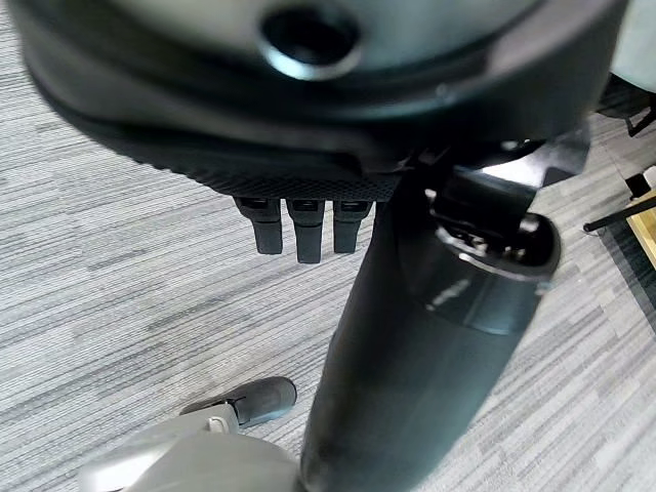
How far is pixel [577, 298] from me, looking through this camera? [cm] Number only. 80.8
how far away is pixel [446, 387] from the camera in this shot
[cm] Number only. 6.6
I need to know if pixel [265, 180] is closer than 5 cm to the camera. nope
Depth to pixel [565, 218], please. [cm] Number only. 85.5
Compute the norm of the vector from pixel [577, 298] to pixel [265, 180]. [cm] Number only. 97.4
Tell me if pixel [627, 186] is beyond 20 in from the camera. yep
